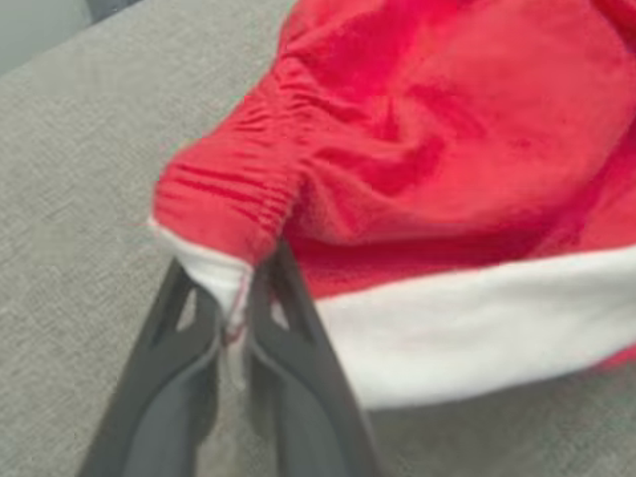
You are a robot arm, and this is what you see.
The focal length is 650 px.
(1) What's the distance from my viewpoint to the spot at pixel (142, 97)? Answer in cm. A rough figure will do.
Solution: About 31 cm
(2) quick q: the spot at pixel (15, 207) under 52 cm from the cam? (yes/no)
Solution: Yes
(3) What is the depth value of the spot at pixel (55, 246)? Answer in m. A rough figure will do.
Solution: About 0.25 m
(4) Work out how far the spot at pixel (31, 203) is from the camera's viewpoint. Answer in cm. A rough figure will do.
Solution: About 26 cm
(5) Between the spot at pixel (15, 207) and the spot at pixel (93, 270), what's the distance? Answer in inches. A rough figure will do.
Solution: About 2 in
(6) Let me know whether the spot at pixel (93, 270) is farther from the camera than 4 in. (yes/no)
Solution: Yes
